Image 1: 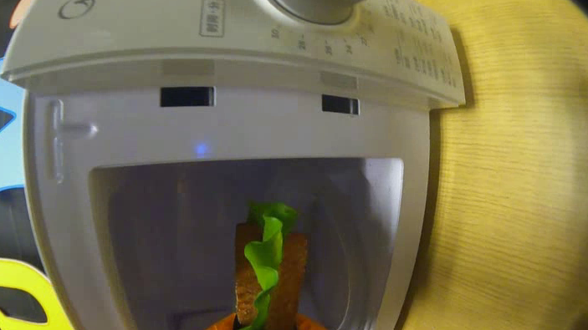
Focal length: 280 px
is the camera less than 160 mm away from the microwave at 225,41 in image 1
Yep.
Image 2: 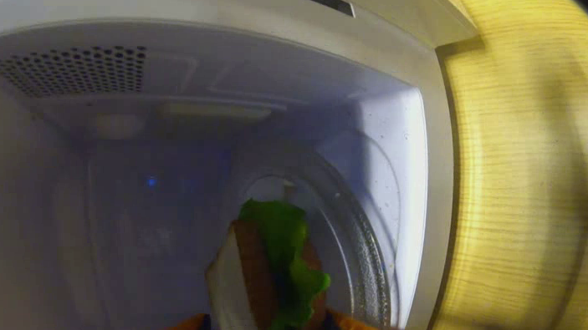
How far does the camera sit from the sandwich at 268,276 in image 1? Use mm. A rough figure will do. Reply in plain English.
Its depth is about 101 mm.
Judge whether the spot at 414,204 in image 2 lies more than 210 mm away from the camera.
Nope.
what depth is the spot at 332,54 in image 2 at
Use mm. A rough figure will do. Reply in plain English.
I'd say 81 mm.
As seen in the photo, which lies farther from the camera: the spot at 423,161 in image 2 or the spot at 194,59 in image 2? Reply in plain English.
That's the spot at 423,161 in image 2.
